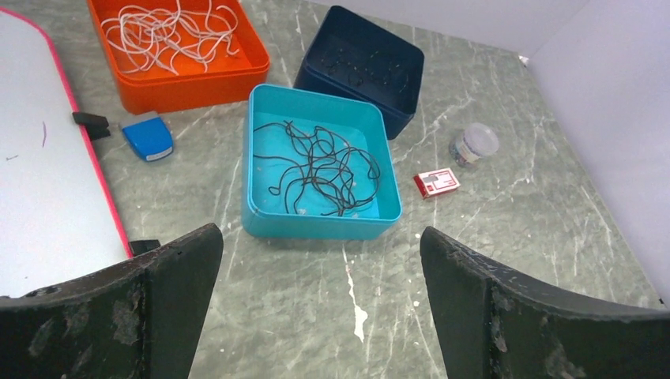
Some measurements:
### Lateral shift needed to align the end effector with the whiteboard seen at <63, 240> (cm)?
21.3cm left

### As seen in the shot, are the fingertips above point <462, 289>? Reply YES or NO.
YES

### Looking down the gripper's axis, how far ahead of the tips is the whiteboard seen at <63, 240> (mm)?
Around 58mm

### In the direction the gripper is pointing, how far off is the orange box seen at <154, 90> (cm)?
Around 24.9cm

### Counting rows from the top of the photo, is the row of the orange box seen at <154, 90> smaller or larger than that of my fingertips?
Smaller

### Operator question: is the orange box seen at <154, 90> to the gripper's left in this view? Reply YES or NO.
YES

